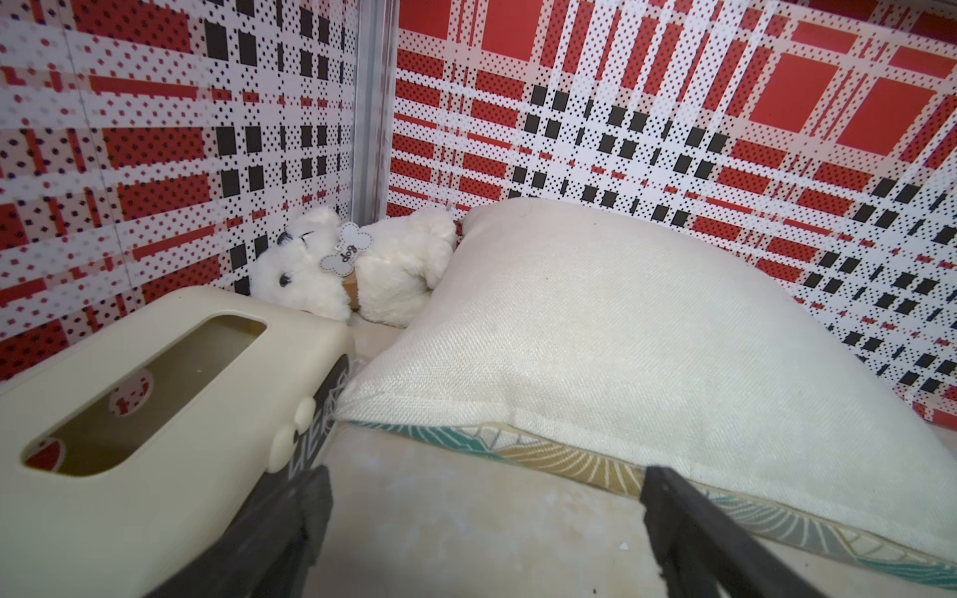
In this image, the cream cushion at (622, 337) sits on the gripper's right.
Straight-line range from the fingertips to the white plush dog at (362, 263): 30 centimetres.
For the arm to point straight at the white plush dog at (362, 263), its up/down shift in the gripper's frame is 4 centimetres down.
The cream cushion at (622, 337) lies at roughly 20 centimetres from the camera.
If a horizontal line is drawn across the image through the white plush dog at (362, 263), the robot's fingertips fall below it.
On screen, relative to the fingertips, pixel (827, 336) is higher.
